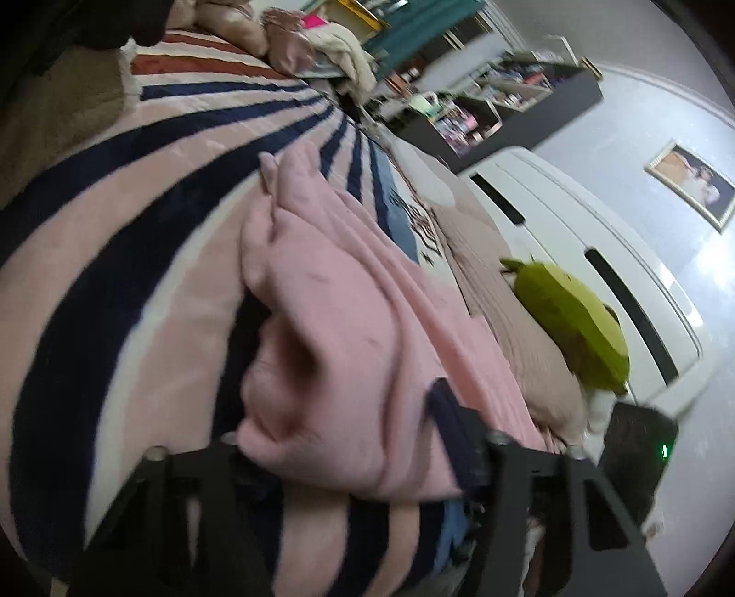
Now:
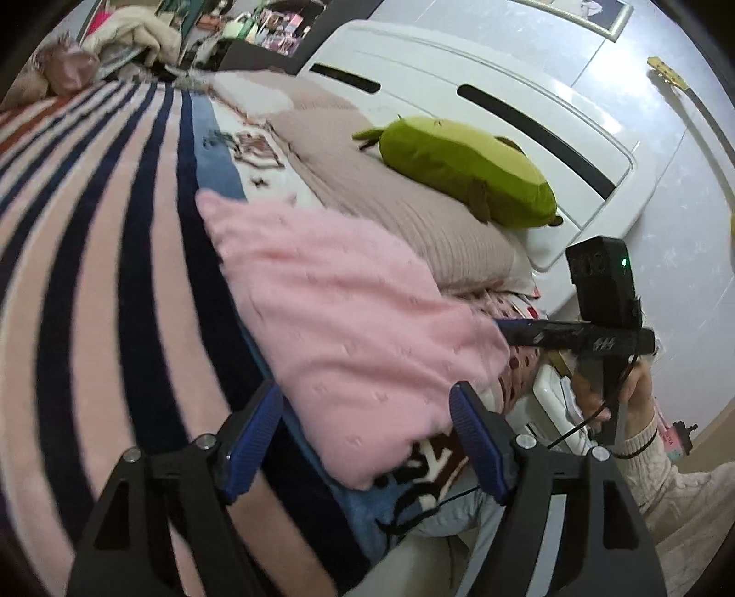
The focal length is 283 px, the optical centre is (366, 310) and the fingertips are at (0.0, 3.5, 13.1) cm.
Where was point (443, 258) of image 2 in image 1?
[539, 384]
